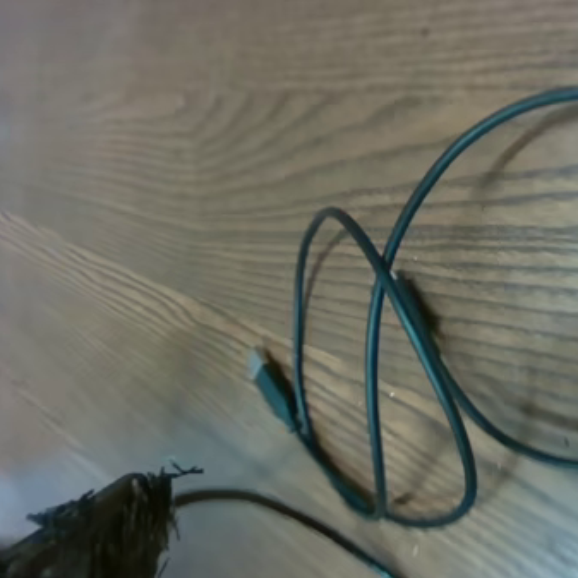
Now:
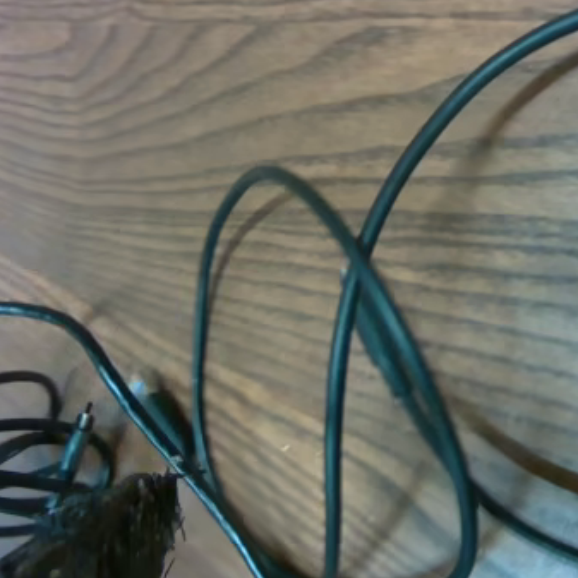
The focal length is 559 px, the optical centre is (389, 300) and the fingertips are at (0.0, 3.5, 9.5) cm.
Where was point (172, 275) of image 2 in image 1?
[272, 281]
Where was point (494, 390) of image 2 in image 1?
[504, 349]
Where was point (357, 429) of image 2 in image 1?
[410, 385]
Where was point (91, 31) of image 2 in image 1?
[201, 99]
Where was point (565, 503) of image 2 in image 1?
[556, 427]
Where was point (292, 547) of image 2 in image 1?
[367, 477]
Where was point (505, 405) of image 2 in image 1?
[512, 359]
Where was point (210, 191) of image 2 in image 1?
[298, 216]
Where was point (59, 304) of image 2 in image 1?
[182, 307]
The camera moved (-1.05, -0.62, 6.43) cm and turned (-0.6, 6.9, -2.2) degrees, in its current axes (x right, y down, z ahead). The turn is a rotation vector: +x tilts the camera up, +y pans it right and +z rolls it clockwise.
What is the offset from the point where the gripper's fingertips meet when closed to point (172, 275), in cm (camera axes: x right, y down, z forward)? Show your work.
In image 1: (272, 281)
Lens distortion: small
With the camera's turn undone = (272, 281) rotated by (0.6, -6.9, 2.2) degrees = (200, 268)
Parallax in x = 200 − 172 = 28 px
Pixels from centre = 200 − 389 = -189 px
Depth = (focal length × move right − pixels from centre × move ahead) ÷ parallax = (559 × (-1.05) − (-189) × 6.43) ÷ 28 = (-586.95 − (-1215.27)) ÷ 28 = 628.32 ÷ 28 = 22.4 cm
Right of the camera = (x − centre x) × depth ÷ focal length = (172 − 389) × 22.4 ÷ 559 = -8.7 cm
Down from the camera = (y − centre y) × depth ÷ focal length = (275 − 300) × 22.4 ÷ 559 = -1.0 cm
From the fingertips = (right, down, depth) − fingertips = (-8.7, -1.0, 22.4) − (0.0, 3.5, 9.5) = (-8.7, -4.5, 12.9) cm
Would the fingertips close on that exact spot? no
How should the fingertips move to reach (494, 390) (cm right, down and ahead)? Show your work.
In image 1: (504, 349)
Lens distortion: small
With the camera's turn undone = (504, 349) rotated by (0.6, -6.9, 2.2) degrees = (433, 345)
Parallax in x = 433 − 494 = -61 px
Pixels from centre = 433 − 389 = 44 px
Depth = (focal length × move right − pixels from centre × move ahead) ÷ parallax = (559 × (-1.05) − 44 × 6.43) ÷ (-61) = (-586.95 − 282.92) ÷ (-61) = -869.87 ÷ (-61) = 14.3 cm
Right of the camera = (x − centre x) × depth ÷ focal length = (494 − 389) × 14.3 ÷ 559 = 2.7 cm
Down from the camera = (y − centre y) × depth ÷ focal length = (390 − 300) × 14.3 ÷ 559 = 2.3 cm
From the fingertips = (right, down, depth) − fingertips = (2.7, 2.3, 14.3) − (0.0, 3.5, 9.5) = (2.7, -1.2, 4.8) cm
Would the fingertips close on that exact spot? no
